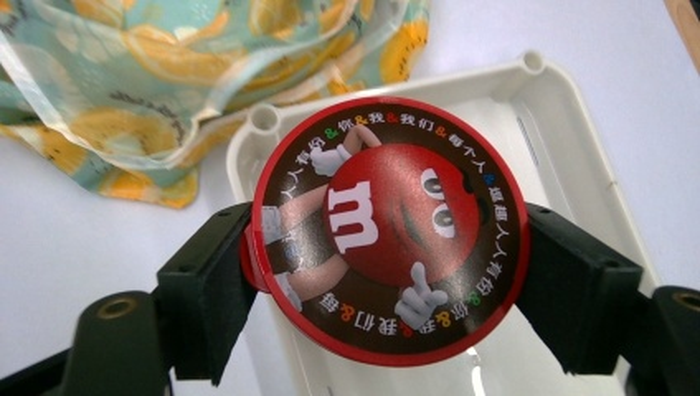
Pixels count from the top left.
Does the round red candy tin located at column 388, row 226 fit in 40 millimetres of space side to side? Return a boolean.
false

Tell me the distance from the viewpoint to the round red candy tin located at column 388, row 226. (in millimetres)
83

